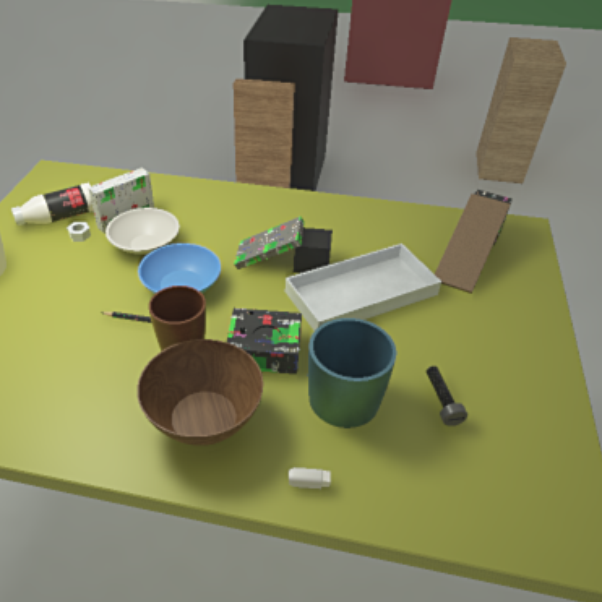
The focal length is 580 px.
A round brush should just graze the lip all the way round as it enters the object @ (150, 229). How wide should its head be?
0.109 meters
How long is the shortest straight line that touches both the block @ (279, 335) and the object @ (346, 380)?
0.023 meters
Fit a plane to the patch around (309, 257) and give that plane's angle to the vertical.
0°
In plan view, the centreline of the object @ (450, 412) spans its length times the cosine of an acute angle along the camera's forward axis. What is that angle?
15°
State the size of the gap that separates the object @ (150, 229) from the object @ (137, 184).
0.010 meters
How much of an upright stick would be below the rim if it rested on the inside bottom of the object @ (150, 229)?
0.030 meters
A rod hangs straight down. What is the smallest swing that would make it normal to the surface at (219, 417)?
0°
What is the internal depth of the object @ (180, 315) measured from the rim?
0.091 meters
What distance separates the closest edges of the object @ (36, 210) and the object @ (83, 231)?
0.028 meters
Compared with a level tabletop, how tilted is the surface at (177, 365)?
64°
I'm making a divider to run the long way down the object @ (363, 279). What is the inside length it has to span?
0.200 meters
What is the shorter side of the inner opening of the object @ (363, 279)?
0.097 meters
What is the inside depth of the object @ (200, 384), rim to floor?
0.062 meters
